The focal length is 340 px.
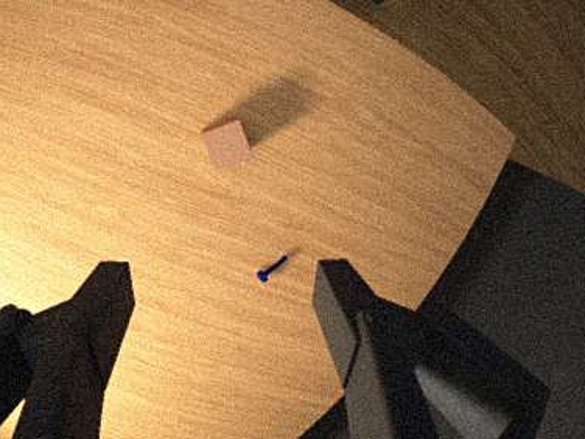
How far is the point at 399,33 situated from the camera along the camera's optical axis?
1040mm

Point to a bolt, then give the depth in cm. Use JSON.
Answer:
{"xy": [268, 271], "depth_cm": 36.5}

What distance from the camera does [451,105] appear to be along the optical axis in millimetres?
339

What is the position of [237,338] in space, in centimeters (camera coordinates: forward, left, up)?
(41.0, 6.5, -15.0)

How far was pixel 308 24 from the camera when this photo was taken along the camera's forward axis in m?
0.281

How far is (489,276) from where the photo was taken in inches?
21.70

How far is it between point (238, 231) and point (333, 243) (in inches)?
4.13

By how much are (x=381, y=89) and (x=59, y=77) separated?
0.315 metres

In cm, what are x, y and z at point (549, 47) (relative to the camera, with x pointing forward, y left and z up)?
(116.2, -124.8, 73.9)

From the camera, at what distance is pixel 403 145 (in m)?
0.346

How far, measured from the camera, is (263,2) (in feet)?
0.870

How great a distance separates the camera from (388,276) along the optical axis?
1.349 ft

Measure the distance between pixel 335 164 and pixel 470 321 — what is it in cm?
42.5

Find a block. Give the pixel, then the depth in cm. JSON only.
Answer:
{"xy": [226, 143], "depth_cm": 27.8}

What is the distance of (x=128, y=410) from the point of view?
447 millimetres
